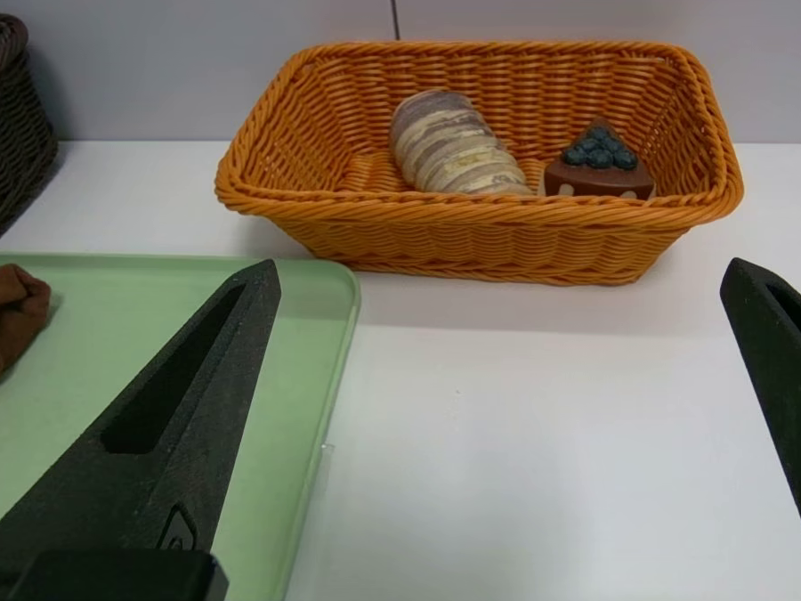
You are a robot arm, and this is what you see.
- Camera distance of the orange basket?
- 16.5 in
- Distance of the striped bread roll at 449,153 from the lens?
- 15.2 in
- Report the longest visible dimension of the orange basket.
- 11.7 in
